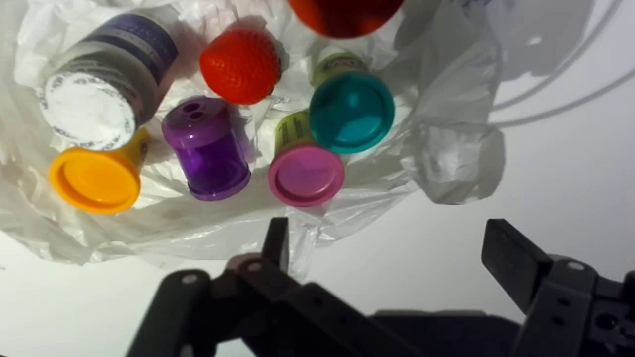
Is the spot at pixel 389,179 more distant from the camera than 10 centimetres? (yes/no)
yes
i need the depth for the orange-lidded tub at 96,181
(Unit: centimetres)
23.0 centimetres
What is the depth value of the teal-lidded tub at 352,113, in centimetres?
21.1 centimetres
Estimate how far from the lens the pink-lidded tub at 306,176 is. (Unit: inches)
9.1 inches
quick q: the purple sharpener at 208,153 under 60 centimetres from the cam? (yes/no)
yes
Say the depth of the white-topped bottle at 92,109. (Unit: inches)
6.4 inches
